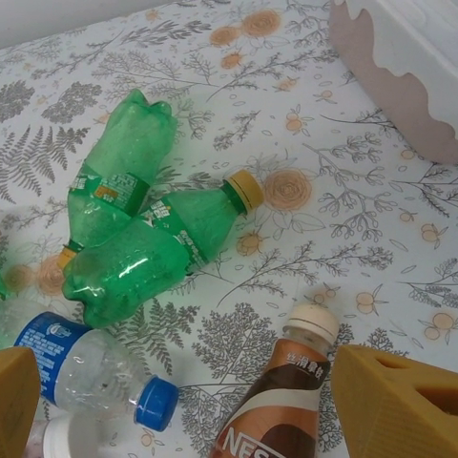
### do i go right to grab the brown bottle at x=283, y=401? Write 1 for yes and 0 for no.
1

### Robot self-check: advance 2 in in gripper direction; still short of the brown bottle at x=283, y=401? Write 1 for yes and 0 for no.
1

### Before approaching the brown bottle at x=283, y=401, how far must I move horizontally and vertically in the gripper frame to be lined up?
right by 2.2 in, down by 4.2 in

